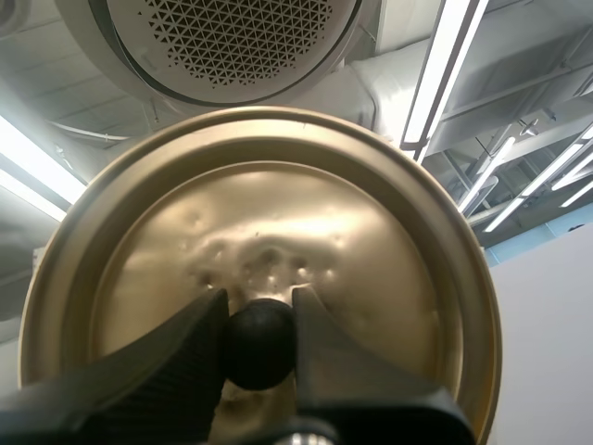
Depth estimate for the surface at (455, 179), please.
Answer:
About 184.5 in
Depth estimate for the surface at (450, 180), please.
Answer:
About 184.0 in
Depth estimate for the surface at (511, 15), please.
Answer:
About 90.5 in
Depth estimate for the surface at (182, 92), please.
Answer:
About 51.2 in
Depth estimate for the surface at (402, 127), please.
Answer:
About 95.5 in
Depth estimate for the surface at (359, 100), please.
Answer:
About 84.0 in
